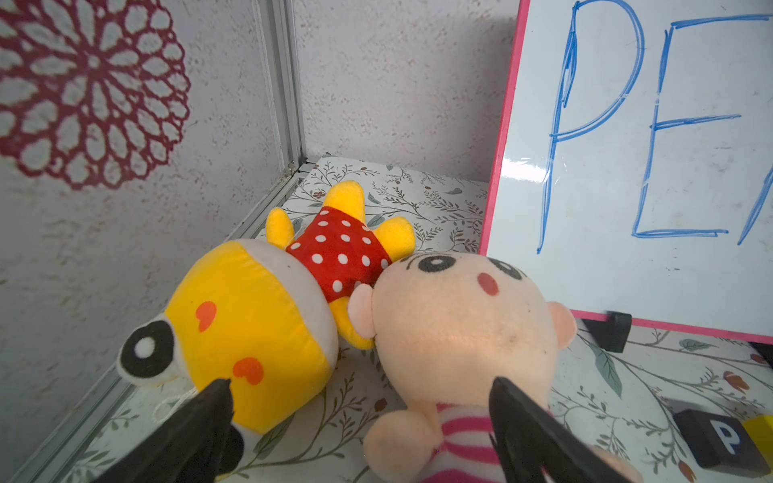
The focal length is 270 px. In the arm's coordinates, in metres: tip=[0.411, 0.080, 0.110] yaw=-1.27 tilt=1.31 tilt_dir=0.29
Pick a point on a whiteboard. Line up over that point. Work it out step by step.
Whiteboard: pixel (629, 213)
Where the gripper would land: (367, 429)
Offset right in the image ≈ 0.206 m
Offset up in the image ≈ 0.132 m
Image right, in the arm's axes = (cos(yaw), sin(yaw)) = (cos(-1.27), sin(-1.27)) = (0.296, -0.955)
Image up, in the arm's axes = (-sin(yaw), cos(yaw)) = (0.955, 0.296)
Move = offset right × image right + offset up × image up = 0.206 × (0.296, -0.955) + 0.132 × (0.955, 0.296) = (0.187, -0.158) m
New position = tip + move = (0.411, 0.080) + (0.187, -0.158) = (0.598, -0.078) m
Distance to move = √(0.187² + (-0.158)²) = 0.245 m
Lined up before the move (within 0.02 m)? 0.245 ≥ 0.02, so no
